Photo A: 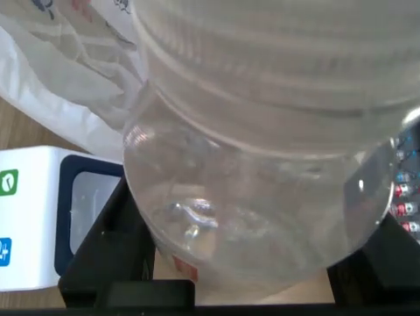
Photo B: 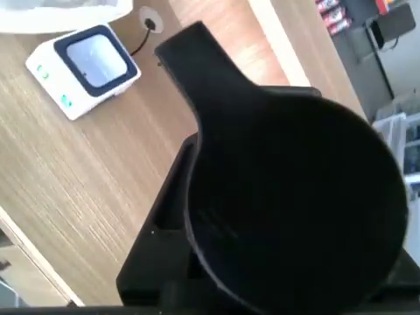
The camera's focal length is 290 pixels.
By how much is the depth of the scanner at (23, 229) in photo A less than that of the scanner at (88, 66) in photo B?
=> 209 mm
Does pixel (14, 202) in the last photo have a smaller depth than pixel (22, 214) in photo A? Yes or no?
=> no
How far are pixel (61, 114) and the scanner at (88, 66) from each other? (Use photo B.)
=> roughly 81 mm
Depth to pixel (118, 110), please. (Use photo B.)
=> roughly 476 mm
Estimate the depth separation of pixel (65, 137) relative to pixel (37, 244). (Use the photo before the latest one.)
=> roughly 39 mm
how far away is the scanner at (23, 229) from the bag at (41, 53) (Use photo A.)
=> roughly 174 mm
